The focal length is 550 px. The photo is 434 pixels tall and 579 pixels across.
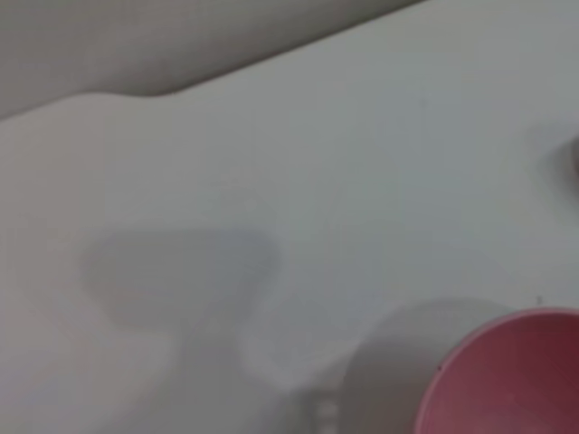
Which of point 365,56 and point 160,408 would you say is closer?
point 160,408

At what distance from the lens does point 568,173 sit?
0.352 metres

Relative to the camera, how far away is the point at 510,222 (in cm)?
33.1

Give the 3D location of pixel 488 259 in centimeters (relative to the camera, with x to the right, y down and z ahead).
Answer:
(11.7, 2.3, 31.8)

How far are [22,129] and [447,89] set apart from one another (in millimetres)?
272

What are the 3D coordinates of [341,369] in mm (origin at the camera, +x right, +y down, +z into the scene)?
(30, 77, 282)

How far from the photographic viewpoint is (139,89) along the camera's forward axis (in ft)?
1.206

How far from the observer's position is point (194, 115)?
347 mm

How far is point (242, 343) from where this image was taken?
28.3 cm

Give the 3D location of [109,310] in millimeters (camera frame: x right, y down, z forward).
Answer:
(-89, 47, 284)

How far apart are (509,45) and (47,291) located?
1.136 ft

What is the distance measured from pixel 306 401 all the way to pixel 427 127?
192mm

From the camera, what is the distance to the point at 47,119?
336 millimetres

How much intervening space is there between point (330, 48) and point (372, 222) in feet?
0.450

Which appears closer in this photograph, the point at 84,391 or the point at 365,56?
the point at 84,391

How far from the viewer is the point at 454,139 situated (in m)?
0.356

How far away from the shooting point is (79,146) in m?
0.329

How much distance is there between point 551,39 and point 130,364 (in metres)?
0.364

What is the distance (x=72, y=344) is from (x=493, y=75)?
31.7 cm

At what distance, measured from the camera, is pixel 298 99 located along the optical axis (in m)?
0.361
